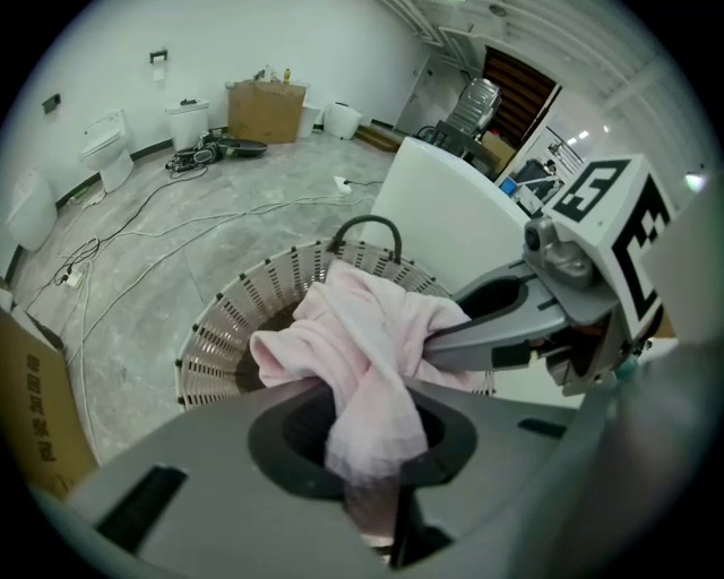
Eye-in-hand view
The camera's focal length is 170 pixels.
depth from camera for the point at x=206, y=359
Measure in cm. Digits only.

16.8

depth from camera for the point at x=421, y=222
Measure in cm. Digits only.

33.9

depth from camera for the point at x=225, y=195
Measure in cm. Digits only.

76.4

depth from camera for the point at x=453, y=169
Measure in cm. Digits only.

24.1

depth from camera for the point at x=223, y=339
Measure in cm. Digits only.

19.8

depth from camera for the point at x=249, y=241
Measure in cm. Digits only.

66.5

